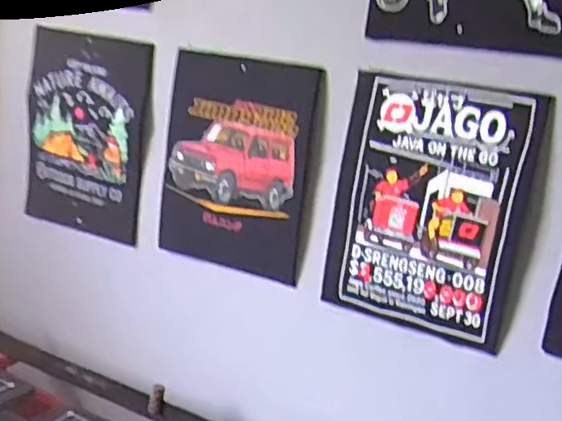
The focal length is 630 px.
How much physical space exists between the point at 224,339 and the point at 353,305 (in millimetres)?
334

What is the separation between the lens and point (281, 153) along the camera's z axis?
116.0 cm

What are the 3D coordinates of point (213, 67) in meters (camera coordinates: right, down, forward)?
(-0.130, -0.276, 1.216)

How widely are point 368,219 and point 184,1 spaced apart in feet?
1.828

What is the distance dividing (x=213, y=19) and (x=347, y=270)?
537mm

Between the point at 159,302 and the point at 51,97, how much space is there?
0.520 metres

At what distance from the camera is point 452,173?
1.018 meters

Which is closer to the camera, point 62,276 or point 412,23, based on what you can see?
point 412,23

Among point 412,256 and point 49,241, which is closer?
point 412,256

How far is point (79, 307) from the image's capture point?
1538 millimetres

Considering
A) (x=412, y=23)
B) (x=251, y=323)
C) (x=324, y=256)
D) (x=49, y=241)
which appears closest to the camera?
(x=412, y=23)

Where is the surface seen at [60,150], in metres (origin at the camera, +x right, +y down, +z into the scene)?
(-0.500, -0.135, 1.433)

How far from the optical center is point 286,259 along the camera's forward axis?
3.942 ft

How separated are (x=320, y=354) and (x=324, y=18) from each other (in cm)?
64.1

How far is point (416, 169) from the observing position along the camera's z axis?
1037mm

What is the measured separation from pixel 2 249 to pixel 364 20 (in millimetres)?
1093

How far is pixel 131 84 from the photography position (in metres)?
1.317

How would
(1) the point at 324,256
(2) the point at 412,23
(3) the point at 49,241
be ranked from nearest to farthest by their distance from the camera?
(2) the point at 412,23 → (1) the point at 324,256 → (3) the point at 49,241

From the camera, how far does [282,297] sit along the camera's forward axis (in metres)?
1.231

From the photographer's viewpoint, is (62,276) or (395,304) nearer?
(395,304)

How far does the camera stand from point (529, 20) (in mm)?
944

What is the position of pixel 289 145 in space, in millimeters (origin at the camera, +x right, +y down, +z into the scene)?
(15, -118, 1153)

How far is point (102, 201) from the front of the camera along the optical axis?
4.574 feet
